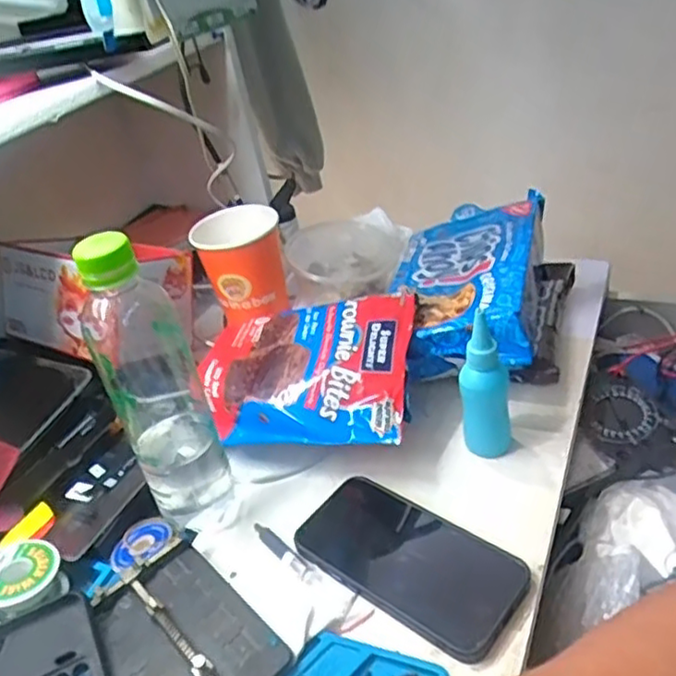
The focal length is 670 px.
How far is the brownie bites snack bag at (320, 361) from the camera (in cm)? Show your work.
Edges: (197, 368), (406, 366)
Actual size across the view ≈ 17.4 cm
Size in pixels = √((406 - 197)² + (368 - 366)²) = 209 px
Depth = focal length × actual size / size in pixels = 670 × 17.4 / 209 = 55.8 cm
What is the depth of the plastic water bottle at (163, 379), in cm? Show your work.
Edges: (93, 234), (217, 522)
Actual size across the view ≈ 21.2 cm
Size in pixels = √((217 - 93)² + (522 - 234)²) = 314 px
Depth = focal length × actual size / size in pixels = 670 × 21.2 / 314 = 45.2 cm
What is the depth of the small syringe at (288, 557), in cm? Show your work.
Edges: (254, 526), (320, 582)
Actual size across the view ≈ 6.0 cm
Size in pixels = √((320 - 254)² + (582 - 526)²) = 87 px
Depth = focal length × actual size / size in pixels = 670 × 6.0 / 87 = 46.2 cm
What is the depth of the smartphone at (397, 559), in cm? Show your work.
Edges: (324, 501), (507, 622)
Actual size across the view ≈ 14.3 cm
Size in pixels = √((507 - 324)² + (622 - 501)²) = 219 px
Depth = focal length × actual size / size in pixels = 670 × 14.3 / 219 = 43.7 cm
